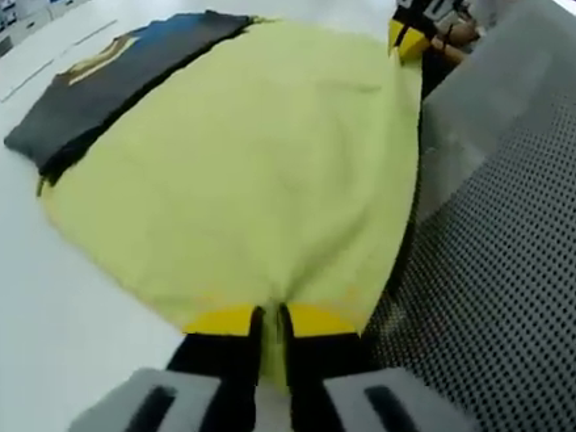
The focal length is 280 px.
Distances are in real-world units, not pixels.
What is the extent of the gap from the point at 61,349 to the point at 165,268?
87mm

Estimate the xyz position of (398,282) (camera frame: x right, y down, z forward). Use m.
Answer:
(0.064, 0.039, 0.149)

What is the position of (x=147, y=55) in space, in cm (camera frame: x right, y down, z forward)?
(-16.9, -19.3, 26.5)

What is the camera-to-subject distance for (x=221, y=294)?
0.444 feet

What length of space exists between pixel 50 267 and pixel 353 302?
18.8 cm

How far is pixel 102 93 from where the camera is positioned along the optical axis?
0.722ft

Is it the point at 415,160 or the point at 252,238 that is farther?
the point at 415,160

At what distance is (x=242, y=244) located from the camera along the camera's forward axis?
150 mm

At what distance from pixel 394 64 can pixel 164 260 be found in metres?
0.286

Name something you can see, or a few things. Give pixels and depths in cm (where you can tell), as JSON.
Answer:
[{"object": "pale yellow garment", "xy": [243, 159], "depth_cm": 18.2}, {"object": "mesh-backed chair", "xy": [517, 276]}]

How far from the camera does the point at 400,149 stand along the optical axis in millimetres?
190

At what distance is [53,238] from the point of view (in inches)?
5.56

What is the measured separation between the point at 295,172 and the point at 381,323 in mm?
106

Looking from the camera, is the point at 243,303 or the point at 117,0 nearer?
the point at 243,303

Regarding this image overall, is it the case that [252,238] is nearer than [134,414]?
No

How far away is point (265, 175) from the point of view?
0.576ft

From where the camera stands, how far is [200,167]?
0.177 m

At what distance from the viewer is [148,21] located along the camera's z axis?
36.1 cm
